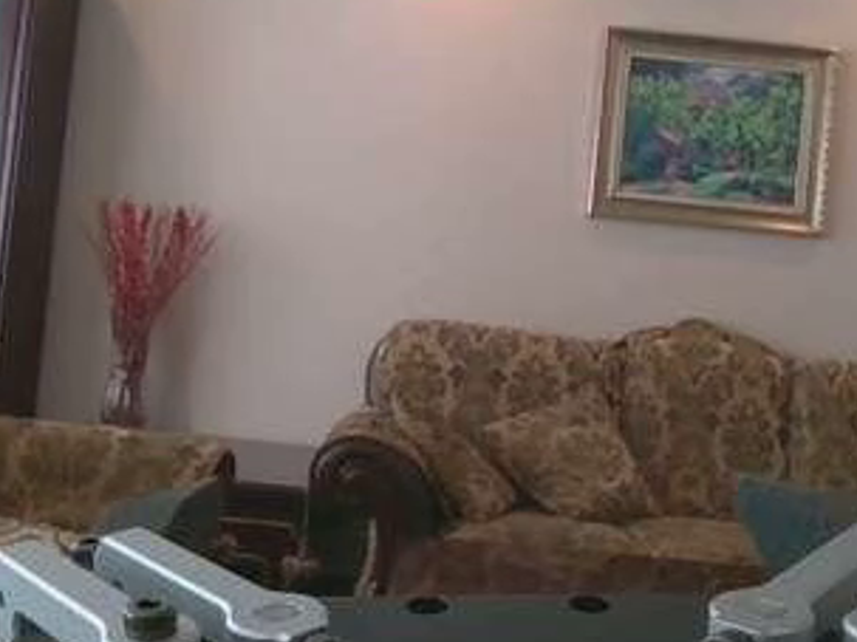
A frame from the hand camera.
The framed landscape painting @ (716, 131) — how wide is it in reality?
0.79 m
